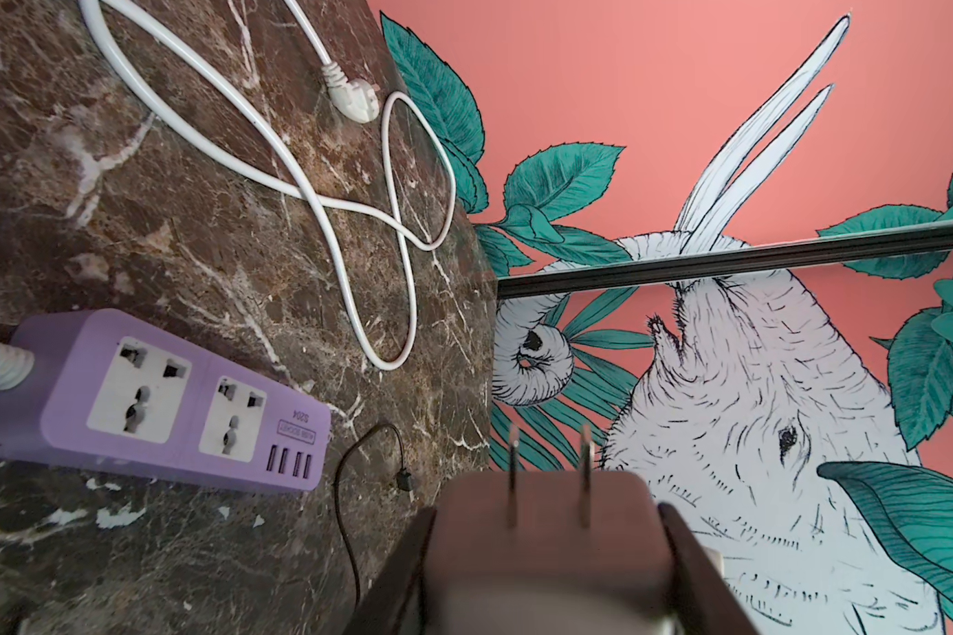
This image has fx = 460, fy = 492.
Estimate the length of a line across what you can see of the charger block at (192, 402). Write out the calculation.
Real span ~ 15.2 cm
Opposite edges: (25, 379), (330, 421)
Apparent span = sqrt((330 - 25)**2 + (421 - 379)**2) = 308 px
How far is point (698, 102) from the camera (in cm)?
65.2
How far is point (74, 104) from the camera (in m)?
0.20
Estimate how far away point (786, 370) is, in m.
0.80
